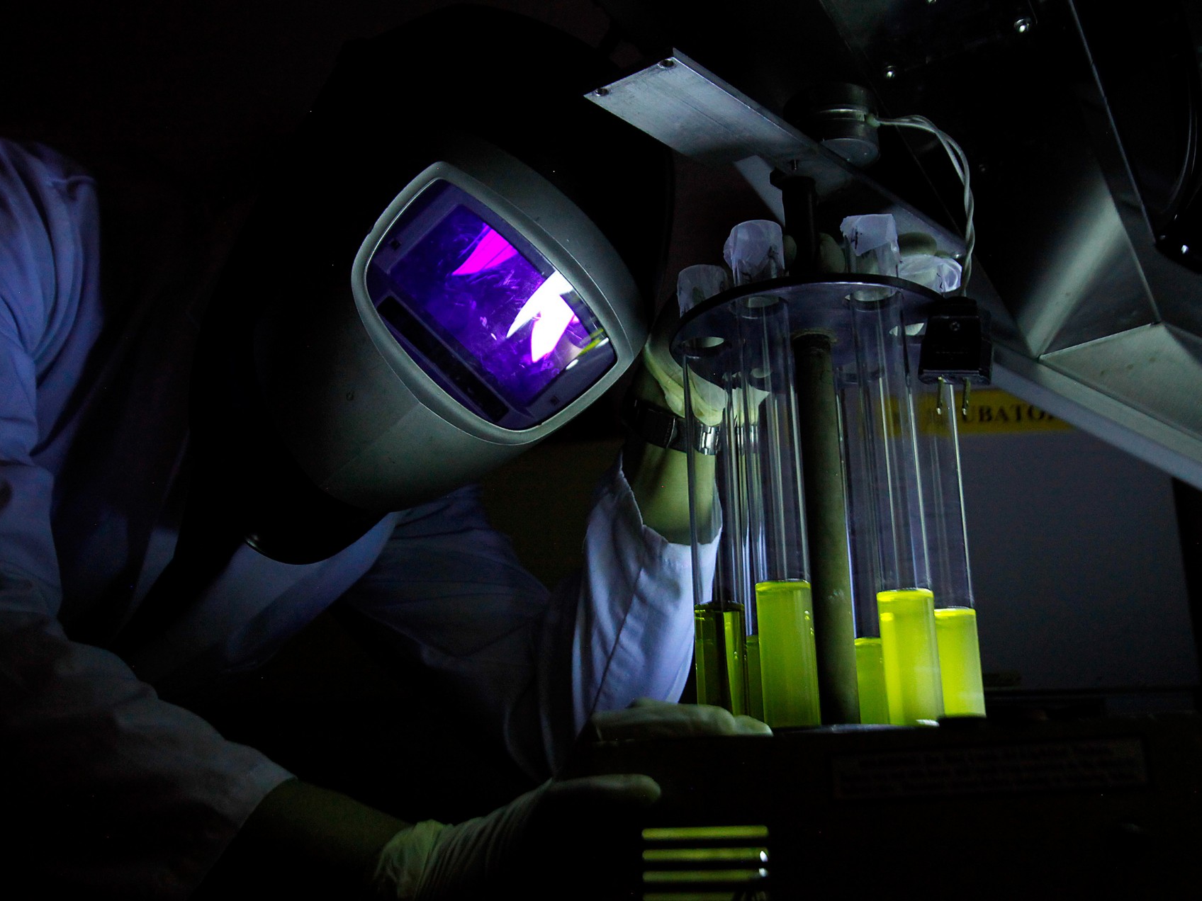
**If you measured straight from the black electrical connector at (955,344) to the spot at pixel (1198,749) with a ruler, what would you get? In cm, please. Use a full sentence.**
The vector from the black electrical connector at (955,344) to the spot at pixel (1198,749) has a length of 20.6 centimetres.

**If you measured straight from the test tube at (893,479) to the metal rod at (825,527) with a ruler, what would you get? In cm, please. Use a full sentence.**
The vector from the test tube at (893,479) to the metal rod at (825,527) has a length of 4.5 centimetres.

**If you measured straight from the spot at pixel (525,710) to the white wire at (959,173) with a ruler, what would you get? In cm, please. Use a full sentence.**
The vector from the spot at pixel (525,710) to the white wire at (959,173) has a length of 51.5 centimetres.

